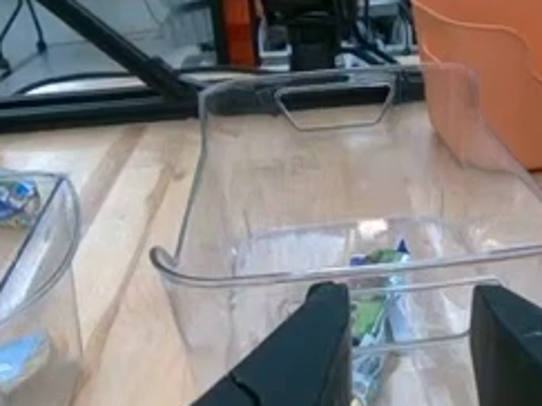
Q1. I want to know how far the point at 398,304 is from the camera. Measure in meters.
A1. Somewhere near 0.247 m.

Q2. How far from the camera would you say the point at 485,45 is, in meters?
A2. 0.481 m or so.

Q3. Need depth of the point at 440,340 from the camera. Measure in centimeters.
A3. About 25.4 cm.

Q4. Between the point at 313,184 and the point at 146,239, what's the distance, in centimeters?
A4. Around 12.3 cm, point to point.

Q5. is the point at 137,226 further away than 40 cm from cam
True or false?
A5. True

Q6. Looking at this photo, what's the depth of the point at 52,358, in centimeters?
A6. Depth: 33.5 cm.

